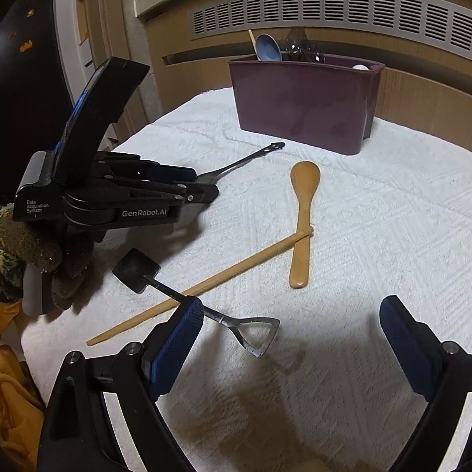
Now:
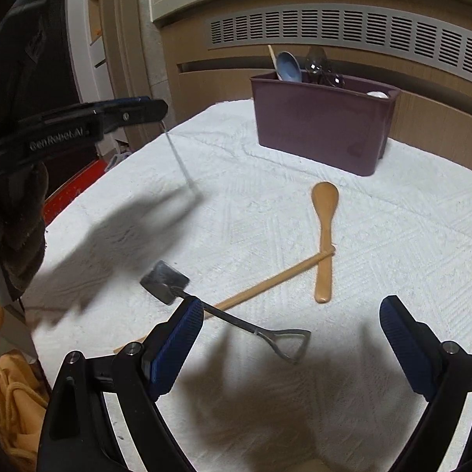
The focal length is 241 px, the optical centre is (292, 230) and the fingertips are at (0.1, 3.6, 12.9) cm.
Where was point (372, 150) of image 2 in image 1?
[357, 127]
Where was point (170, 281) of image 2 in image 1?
[142, 269]
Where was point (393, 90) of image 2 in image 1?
[377, 65]
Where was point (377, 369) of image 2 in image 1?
[360, 363]
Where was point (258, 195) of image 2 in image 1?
[236, 177]
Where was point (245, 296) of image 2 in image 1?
[214, 282]
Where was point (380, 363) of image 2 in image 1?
[364, 356]
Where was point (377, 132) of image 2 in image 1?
[360, 107]
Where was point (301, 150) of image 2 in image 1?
[283, 132]
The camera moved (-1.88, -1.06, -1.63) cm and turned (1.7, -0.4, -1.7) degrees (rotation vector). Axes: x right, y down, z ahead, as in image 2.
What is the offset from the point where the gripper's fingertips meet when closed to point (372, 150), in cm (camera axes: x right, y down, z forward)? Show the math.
Match in image 1: (357, 127)
Lens distortion: too large to triangulate
Estimated depth ≈ 25.2 cm
Right of the camera ≈ 9.2 cm
Down from the camera ≈ -9.1 cm
Offset = (right, down, depth) - fingertips = (9.2, -9.1, 25.2) - (0.1, 3.6, 12.9) = (9.1, -12.7, 12.3) cm
Between the fingers? no
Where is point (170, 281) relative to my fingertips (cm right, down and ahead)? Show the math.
Match in image 1: (142, 269)
Lens distortion: too large to triangulate
Estimated depth ≈ 18.5 cm
Right of the camera ≈ -10.5 cm
Down from the camera ≈ 4.4 cm
Offset = (right, down, depth) - fingertips = (-10.5, 4.4, 18.5) - (0.1, 3.6, 12.9) = (-10.6, 0.8, 5.6) cm
Between the fingers? no
